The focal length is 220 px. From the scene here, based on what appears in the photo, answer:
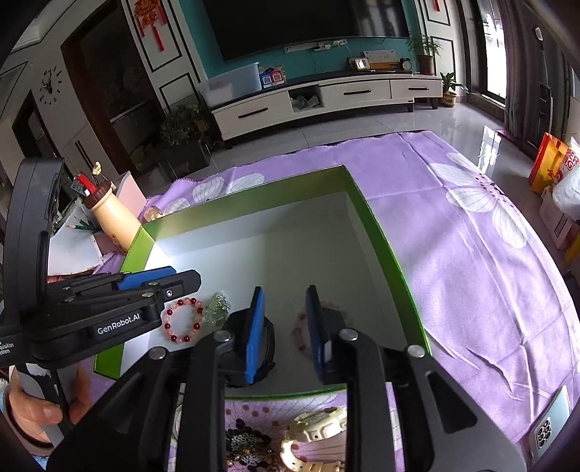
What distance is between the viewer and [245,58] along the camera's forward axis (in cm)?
140.1

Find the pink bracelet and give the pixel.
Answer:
(299,329)

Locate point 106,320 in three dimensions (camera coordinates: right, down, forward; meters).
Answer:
(-0.084, 0.039, 0.073)

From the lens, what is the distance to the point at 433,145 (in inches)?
13.73

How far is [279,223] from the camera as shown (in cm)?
27.9

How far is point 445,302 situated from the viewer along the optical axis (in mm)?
167

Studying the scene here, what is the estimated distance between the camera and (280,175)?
38.7cm

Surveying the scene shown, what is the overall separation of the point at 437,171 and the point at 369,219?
0.758 ft

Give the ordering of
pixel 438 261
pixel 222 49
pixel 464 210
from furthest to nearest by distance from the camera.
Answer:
pixel 222 49 → pixel 464 210 → pixel 438 261

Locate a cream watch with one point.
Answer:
(315,432)

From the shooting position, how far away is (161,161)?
4.882 feet

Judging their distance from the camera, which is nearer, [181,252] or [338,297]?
[338,297]

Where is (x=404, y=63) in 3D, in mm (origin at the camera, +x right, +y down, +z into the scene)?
(1036, -1514, 1308)

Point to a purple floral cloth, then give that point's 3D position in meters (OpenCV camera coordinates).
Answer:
(471, 254), at (0.210, 0.021, 0.188)

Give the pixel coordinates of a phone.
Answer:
[551,432]

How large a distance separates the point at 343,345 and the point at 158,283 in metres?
0.121

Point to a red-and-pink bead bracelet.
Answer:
(183,321)

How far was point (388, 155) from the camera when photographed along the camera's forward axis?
354 millimetres

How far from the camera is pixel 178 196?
1.455ft

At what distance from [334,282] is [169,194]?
1.342ft

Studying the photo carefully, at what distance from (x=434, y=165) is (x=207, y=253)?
390 millimetres

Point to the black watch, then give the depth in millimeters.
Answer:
(270, 341), 179 millimeters

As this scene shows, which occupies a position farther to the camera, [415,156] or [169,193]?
[169,193]
